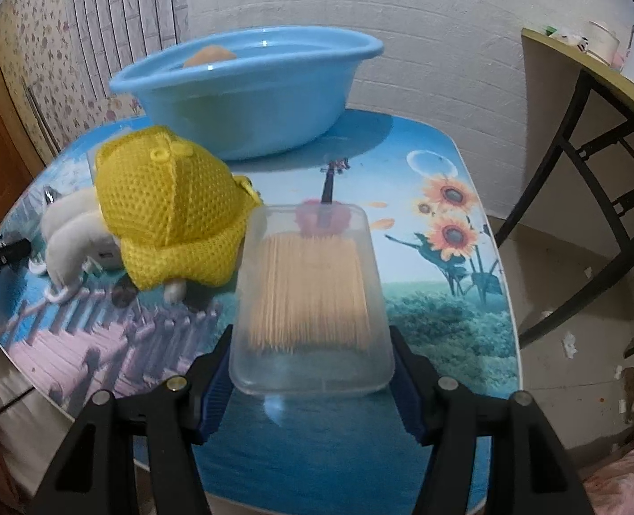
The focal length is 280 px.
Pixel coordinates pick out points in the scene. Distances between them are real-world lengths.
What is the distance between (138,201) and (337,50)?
0.142 m

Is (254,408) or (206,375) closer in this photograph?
(206,375)

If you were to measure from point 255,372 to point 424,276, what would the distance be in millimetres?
108

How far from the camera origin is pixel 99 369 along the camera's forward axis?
4.18 inches

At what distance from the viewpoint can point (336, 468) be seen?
3.53 inches

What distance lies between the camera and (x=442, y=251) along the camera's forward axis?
0.530ft

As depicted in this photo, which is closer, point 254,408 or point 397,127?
point 254,408

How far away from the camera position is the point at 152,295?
13.7 centimetres

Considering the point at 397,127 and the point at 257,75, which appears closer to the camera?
the point at 257,75

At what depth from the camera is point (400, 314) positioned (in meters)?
0.135

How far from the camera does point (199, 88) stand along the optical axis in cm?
13.2

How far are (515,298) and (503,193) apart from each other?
36.2 centimetres

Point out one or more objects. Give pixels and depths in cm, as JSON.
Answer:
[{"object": "toothpick box", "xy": [313, 301], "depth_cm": 10.6}]

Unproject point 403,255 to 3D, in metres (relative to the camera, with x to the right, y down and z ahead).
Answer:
(0.052, -0.001, 0.159)

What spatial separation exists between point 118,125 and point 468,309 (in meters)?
0.495

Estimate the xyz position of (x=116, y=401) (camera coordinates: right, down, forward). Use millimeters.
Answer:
(-63, 45, 60)

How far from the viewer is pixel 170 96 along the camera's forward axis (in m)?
0.137

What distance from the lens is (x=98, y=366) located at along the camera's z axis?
107mm
